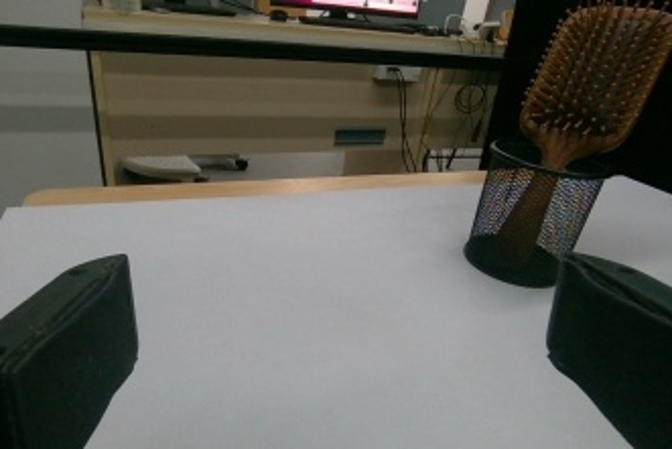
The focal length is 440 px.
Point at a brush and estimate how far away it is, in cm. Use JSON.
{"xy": [612, 39], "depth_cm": 33.5}
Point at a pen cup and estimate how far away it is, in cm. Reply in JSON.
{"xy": [536, 200], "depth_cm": 32.4}
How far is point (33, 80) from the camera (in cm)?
117.9
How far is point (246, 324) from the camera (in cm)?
28.2
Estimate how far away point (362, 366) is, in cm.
25.8
